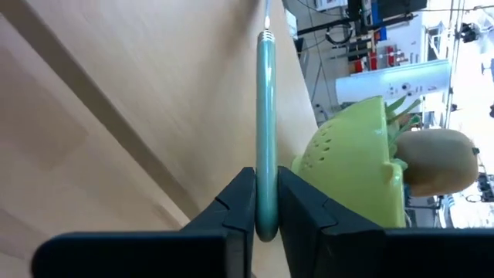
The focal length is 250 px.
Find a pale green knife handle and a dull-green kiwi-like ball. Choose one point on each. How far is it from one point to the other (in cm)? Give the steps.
Pale green knife handle: at (267, 115), depth ≈ 10.3 cm
Dull-green kiwi-like ball: at (435, 159), depth ≈ 16.6 cm
Difference in the image plane ≈ 12.0 cm
Depth difference = 16.6 - 10.3 = 6.3 cm
Total distance = √(difference in the image plane² + depth difference²) = √(12.0² + 6.3²) = 13.6 cm
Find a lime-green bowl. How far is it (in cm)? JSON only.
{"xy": [351, 165], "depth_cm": 12.0}
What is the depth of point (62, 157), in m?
0.192
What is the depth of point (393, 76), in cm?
415.1
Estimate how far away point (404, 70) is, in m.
4.066
